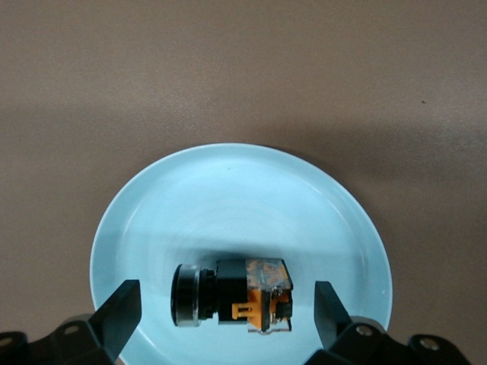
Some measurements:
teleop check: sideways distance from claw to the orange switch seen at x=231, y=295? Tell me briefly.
Just about 0.003 meters to the right.
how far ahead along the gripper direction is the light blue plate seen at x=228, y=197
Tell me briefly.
Roughly 0.022 meters ahead of the tips.
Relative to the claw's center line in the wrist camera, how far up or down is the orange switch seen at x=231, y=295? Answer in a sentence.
Jog 0.003 meters up.
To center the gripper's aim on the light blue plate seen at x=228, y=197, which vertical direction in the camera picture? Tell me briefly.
Should be up.
